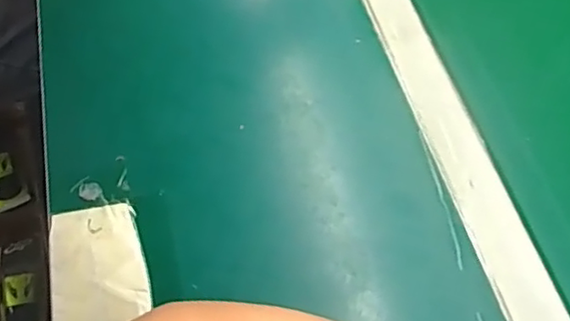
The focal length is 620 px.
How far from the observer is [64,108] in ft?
1.60

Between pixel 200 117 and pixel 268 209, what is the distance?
0.313 ft

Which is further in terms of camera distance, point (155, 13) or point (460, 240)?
point (155, 13)

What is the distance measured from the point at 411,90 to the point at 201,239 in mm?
220

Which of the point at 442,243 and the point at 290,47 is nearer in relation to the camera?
the point at 442,243

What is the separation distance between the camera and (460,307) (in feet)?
1.50

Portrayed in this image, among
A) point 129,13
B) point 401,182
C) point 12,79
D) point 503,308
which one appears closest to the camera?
point 503,308

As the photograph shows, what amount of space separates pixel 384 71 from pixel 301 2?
0.10 m

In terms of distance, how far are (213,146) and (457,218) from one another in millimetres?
187

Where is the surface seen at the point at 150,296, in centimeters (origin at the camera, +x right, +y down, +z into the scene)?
(-9.3, 9.4, 42.5)

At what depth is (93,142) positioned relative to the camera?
1.568 feet

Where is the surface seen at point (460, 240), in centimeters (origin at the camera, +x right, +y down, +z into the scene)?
(12.1, 5.6, 47.9)

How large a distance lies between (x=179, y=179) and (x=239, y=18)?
0.587 ft

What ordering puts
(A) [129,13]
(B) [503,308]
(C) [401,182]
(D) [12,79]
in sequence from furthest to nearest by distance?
(D) [12,79] → (A) [129,13] → (C) [401,182] → (B) [503,308]

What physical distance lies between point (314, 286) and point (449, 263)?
9.5 centimetres

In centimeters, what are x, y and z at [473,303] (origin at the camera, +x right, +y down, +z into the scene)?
(12.3, 9.6, 45.7)

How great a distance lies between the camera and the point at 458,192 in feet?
1.63

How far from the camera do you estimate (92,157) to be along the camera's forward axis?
18.51 inches

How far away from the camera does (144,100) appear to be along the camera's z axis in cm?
50.9

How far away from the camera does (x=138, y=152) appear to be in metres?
0.48

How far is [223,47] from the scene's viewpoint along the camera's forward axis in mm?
553

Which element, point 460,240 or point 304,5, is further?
point 304,5

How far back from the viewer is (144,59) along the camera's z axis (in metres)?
0.54
